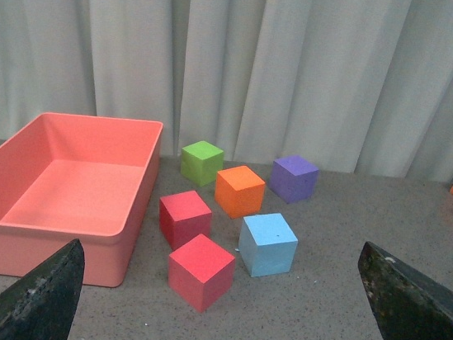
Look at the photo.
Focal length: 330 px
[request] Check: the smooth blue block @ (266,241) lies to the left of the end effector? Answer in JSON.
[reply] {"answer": false}
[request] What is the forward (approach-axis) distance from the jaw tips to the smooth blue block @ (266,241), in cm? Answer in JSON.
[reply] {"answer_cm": 26}
